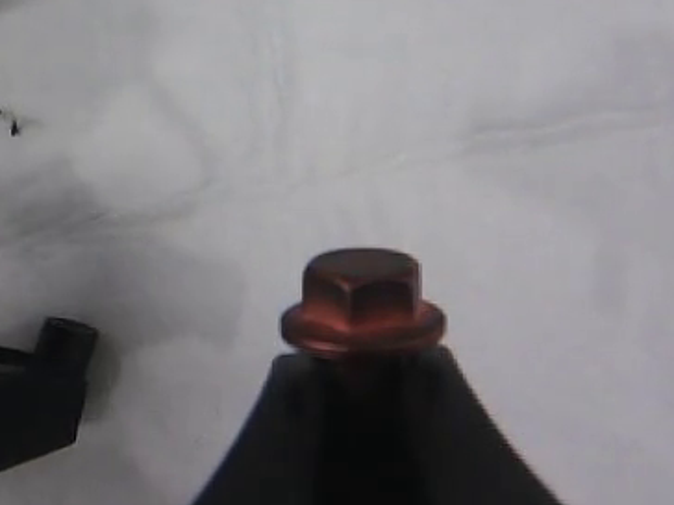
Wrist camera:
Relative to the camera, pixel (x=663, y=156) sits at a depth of 0.284 m.
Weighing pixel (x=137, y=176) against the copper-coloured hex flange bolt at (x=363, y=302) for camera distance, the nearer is the copper-coloured hex flange bolt at (x=363, y=302).
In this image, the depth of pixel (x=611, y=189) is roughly 0.286 m.
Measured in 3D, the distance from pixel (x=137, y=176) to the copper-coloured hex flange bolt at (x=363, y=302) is 0.235 m.
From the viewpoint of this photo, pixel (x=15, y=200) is 0.329 m away.
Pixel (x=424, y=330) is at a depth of 0.103 m.
